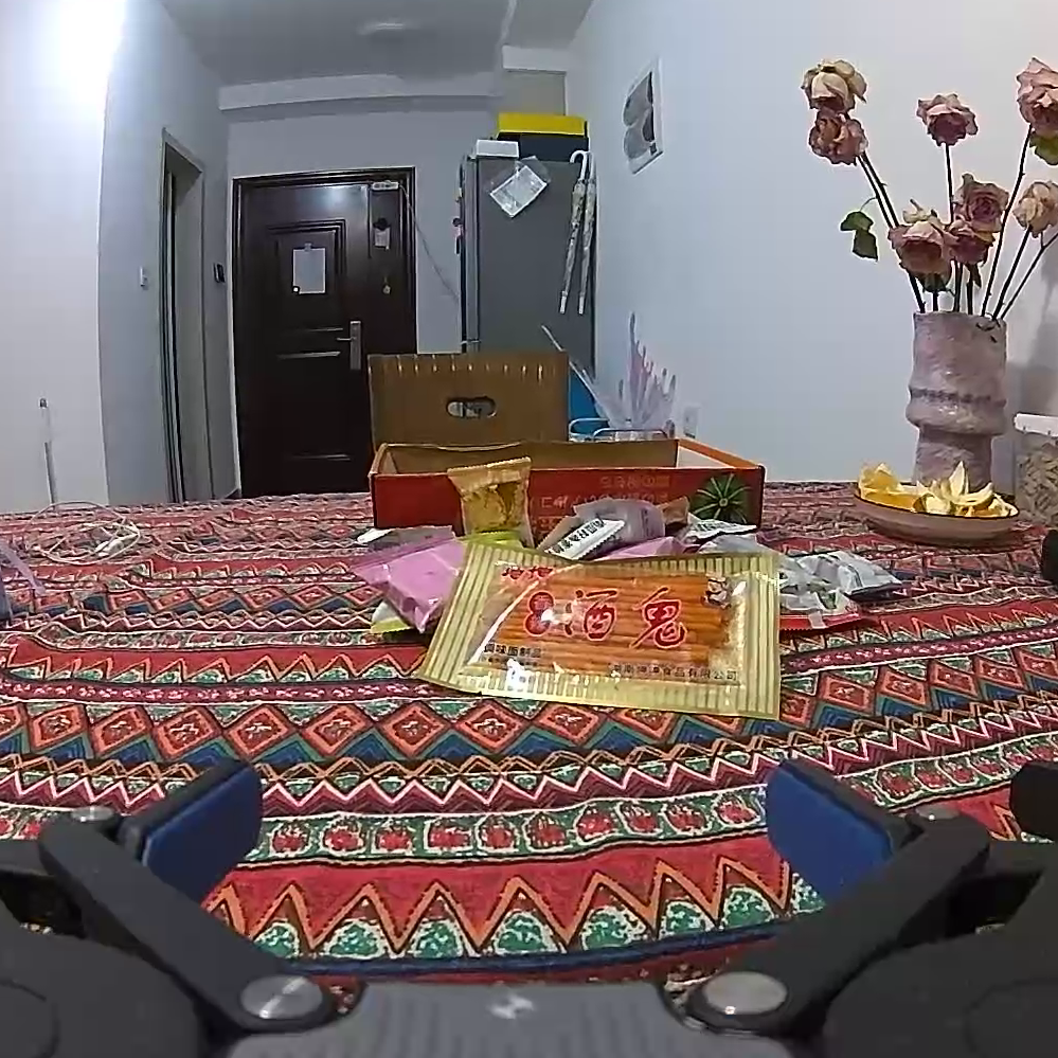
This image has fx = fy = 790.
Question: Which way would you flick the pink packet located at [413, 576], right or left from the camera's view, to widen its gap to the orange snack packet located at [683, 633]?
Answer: left

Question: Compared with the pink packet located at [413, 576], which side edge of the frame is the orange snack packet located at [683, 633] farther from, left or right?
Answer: left

